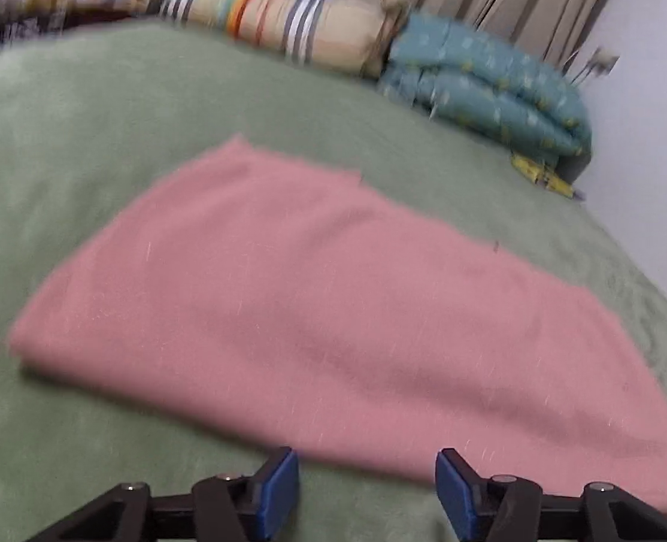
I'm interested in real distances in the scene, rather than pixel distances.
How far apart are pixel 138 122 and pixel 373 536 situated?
41.4cm

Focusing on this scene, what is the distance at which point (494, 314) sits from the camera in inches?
11.80

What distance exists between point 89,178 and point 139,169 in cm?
4.4

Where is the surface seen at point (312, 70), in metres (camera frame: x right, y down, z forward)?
(-0.061, -0.517, 1.065)

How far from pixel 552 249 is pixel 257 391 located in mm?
526

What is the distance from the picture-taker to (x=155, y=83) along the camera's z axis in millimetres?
535

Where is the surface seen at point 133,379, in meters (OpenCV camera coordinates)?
(-0.081, 0.040, 0.163)

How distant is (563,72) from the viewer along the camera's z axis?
1.555 metres

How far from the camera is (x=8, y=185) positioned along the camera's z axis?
0.247 metres

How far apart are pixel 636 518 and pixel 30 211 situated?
1.044 ft

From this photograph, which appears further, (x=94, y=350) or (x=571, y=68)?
(x=571, y=68)

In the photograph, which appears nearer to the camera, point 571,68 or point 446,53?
point 446,53

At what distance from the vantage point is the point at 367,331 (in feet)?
0.764

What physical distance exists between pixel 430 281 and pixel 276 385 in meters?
0.150

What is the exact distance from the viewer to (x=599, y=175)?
1.202 m

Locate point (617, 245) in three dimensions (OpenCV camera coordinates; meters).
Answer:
(0.639, -0.084, 0.873)

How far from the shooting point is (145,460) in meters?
0.143

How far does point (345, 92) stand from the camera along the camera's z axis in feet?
3.059

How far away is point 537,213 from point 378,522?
27.25 inches

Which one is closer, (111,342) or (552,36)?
(111,342)

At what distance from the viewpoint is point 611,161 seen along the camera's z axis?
116.2 cm

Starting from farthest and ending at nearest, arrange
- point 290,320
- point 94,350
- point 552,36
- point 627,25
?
point 552,36
point 627,25
point 290,320
point 94,350

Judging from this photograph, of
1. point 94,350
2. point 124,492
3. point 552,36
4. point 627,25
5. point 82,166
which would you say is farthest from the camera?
point 552,36
